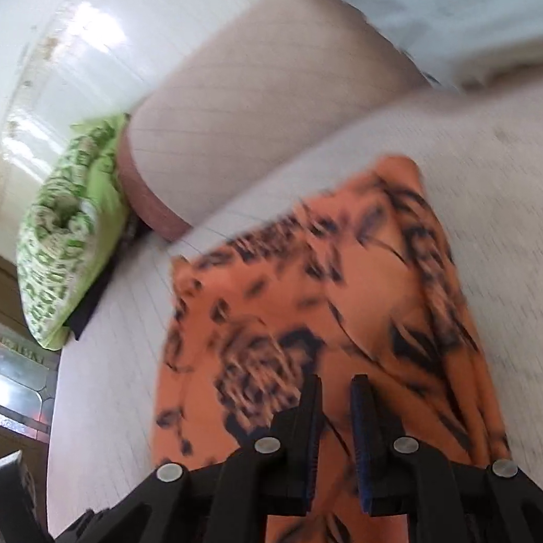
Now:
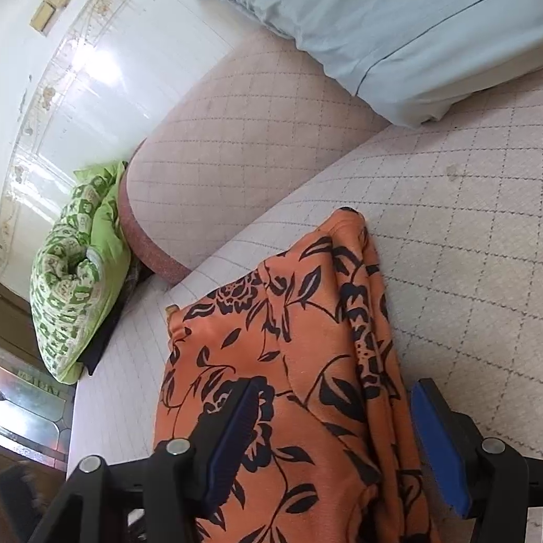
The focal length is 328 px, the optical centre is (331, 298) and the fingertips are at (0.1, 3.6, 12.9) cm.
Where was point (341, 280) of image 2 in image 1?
[404, 220]
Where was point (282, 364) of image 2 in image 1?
[332, 314]
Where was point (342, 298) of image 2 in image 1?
[408, 239]
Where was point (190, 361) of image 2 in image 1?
[201, 317]
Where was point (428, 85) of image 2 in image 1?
[486, 46]
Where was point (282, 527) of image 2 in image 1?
[342, 512]
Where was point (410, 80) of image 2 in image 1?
[468, 38]
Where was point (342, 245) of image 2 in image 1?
[400, 185]
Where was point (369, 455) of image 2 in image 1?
[456, 415]
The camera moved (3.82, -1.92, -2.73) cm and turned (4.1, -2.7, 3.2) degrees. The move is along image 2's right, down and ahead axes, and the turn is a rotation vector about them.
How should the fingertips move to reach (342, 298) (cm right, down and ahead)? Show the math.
In image 1: (408, 239)
Lens distortion: small
With the camera's turn undone = (408, 239) rotated by (-4.1, 2.7, -3.2) degrees = (421, 258)
Parallax in x = 421 - 342 = 79 px
Pixels from centre = 421 - 331 = 90 px
Depth = (focal length × move right - pixels from centre × move ahead) / parallax = (328 × 3.82 - 90 × (-2.73)) / 79 = (1252.96 - (-245.7)) / 79 = 1498.66 / 79 = 19.0 cm
Right of the camera = (x - centre x) × depth / focal length = (342 - 331) × 19.0 / 328 = 0.6 cm
Down from the camera = (y - centre y) × depth / focal length = (298 - 298) × 19.0 / 328 = 0.0 cm
From the fingertips = (right, down, depth) - fingertips = (0.6, 0.0, 19.0) - (0.1, 3.6, 12.9) = (0.5, -3.6, 6.1) cm
Between the fingers? no
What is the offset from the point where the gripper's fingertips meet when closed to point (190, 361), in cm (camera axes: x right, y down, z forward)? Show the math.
In image 1: (201, 317)
Lens distortion: too large to triangulate
Depth by eye ≈ 26.1 cm
Right of the camera ≈ -12.2 cm
Down from the camera ≈ 5.5 cm
From the fingertips = (right, down, depth) - fingertips = (-12.2, 5.5, 26.1) - (0.1, 3.6, 12.9) = (-12.3, 1.9, 13.2) cm
Between the fingers? no
